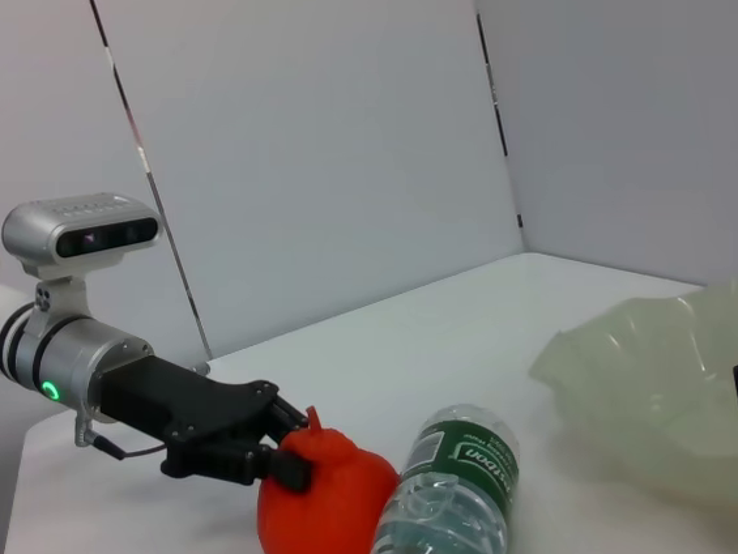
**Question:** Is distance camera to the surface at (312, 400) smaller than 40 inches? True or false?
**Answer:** True.

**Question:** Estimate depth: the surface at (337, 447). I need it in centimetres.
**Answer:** The depth is 41.8 centimetres.

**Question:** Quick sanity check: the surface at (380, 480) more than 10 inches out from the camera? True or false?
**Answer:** True.

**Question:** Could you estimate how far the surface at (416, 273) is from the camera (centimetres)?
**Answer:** Somewhere near 94.5 centimetres.

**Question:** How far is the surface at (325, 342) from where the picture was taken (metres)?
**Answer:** It's about 0.824 metres away.

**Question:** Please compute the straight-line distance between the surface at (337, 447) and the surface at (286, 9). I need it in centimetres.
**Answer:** Around 57.4 centimetres, point to point.

